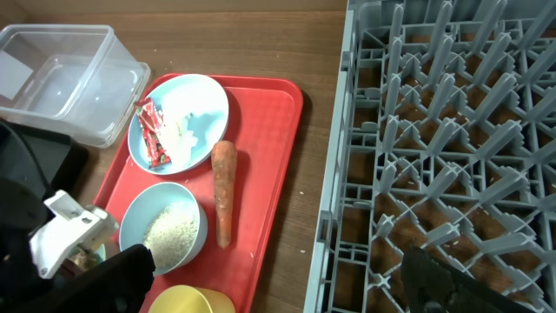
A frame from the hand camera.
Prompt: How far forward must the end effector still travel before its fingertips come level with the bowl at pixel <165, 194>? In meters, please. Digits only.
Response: 0.262

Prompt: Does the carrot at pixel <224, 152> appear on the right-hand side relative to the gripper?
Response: No

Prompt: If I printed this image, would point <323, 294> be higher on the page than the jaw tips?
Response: No

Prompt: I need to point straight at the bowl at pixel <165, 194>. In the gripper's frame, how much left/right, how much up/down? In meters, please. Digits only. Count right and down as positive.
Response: [-0.155, 0.141]

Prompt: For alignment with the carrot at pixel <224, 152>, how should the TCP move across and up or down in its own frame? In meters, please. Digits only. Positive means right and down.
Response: [-0.072, 0.087]

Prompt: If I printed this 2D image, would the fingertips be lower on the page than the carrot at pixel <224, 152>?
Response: Yes

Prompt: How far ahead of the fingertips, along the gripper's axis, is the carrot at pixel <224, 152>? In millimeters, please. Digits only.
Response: 285

